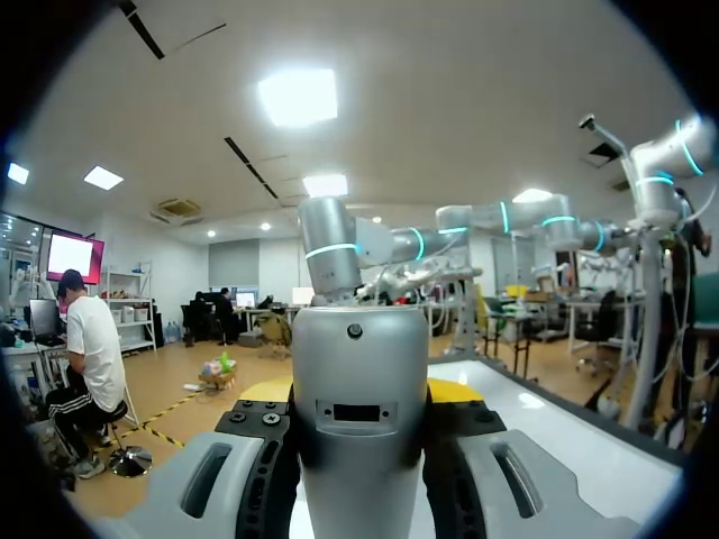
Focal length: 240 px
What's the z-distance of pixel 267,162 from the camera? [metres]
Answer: About 2.47 meters from the camera.
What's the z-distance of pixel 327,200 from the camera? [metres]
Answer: About 0.44 meters from the camera.
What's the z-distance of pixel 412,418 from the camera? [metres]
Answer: About 0.07 meters from the camera.
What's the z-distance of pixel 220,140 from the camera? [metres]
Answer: About 1.84 meters from the camera.
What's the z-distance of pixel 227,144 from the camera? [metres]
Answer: About 1.93 meters from the camera.
